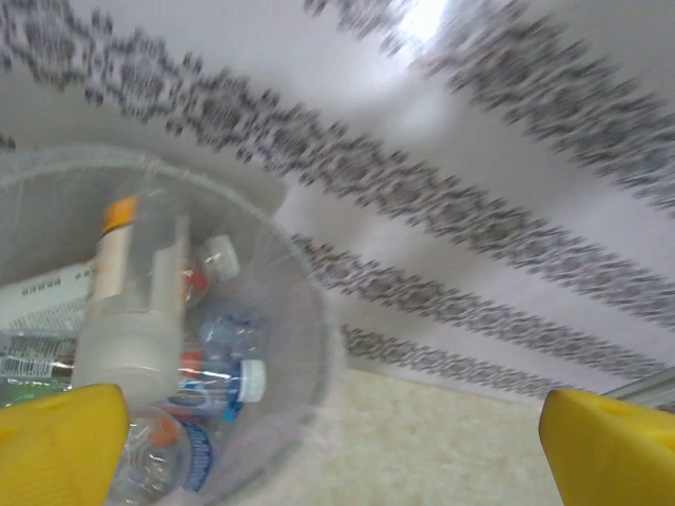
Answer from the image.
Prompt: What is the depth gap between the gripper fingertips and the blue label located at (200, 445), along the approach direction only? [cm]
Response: 12.5 cm

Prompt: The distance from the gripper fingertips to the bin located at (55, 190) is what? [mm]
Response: 299 mm

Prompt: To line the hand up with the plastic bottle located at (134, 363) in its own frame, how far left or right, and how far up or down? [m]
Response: left by 0.113 m and down by 0.085 m

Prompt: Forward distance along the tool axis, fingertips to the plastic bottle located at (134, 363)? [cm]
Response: 11.3 cm

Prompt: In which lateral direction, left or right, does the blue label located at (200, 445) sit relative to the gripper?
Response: left

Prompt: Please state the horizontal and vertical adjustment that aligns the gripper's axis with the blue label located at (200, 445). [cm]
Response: left by 9.0 cm and down by 16.6 cm

